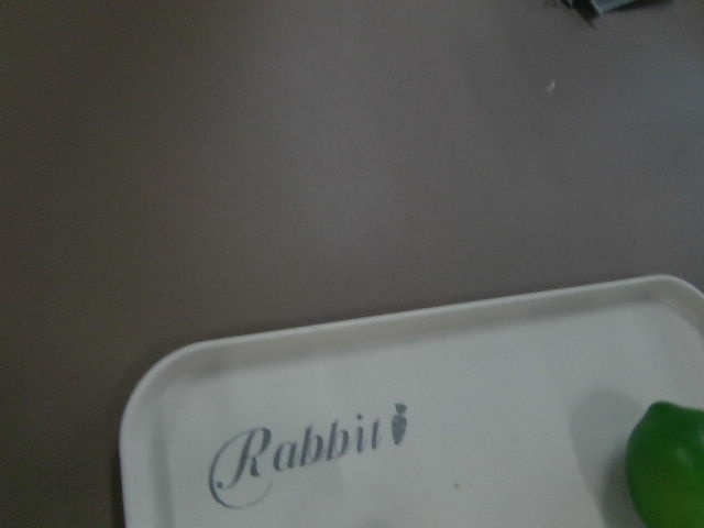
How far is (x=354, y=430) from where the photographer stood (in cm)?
22.1

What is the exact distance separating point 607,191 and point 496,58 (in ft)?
0.36

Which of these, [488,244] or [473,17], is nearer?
[488,244]

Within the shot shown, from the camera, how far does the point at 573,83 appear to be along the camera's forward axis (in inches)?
13.49

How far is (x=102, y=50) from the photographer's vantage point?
0.854 ft

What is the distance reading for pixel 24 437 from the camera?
19.1 centimetres

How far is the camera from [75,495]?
0.617ft

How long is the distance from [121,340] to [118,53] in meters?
0.15

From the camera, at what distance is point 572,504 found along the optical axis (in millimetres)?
233

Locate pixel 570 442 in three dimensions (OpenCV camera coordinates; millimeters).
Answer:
(104, 84, 244)

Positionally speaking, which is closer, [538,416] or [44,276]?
[44,276]

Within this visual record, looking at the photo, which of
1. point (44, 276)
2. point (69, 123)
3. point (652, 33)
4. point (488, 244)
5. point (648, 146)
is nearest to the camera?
point (44, 276)

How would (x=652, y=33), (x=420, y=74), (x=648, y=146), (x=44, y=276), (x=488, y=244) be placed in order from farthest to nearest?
(x=652, y=33) → (x=648, y=146) → (x=420, y=74) → (x=488, y=244) → (x=44, y=276)

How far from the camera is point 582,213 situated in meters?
0.30

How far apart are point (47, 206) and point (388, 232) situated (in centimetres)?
15.8

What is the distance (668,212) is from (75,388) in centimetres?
34.0

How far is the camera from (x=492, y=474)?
229mm

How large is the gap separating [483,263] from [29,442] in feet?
0.71

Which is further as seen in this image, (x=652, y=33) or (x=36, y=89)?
(x=652, y=33)

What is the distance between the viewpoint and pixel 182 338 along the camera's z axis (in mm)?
219

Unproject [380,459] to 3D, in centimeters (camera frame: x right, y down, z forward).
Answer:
(1.2, 8.2, 21.9)

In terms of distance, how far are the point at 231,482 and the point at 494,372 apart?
0.13 meters

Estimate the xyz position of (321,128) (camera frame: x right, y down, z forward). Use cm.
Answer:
(-1.7, -7.5, 27.7)
